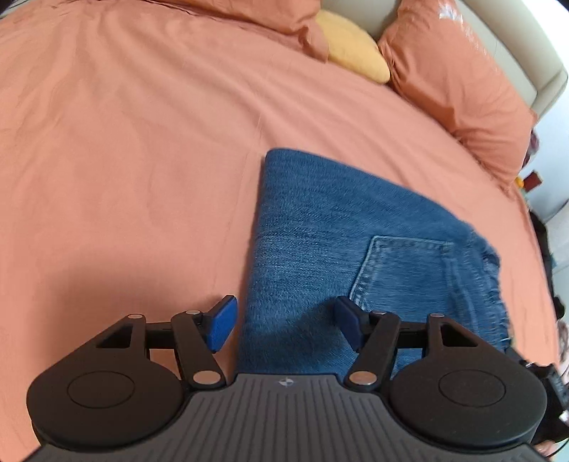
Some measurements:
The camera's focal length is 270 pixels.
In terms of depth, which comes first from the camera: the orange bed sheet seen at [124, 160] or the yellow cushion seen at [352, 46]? The closer one is the orange bed sheet.
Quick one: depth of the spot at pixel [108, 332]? It's about 77 millimeters away.
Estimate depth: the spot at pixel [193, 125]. Somewhere near 213 millimeters.
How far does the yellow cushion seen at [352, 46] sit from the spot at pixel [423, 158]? Roughly 285 millimeters in a straight line.
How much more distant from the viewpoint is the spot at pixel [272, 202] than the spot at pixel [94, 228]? Around 55 millimeters deeper.
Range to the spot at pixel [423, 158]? 388 millimeters or so.
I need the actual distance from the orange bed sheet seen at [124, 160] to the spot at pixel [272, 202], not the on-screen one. approx 121 millimeters
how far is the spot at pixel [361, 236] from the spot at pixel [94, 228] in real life Best guess: 193 millimeters.
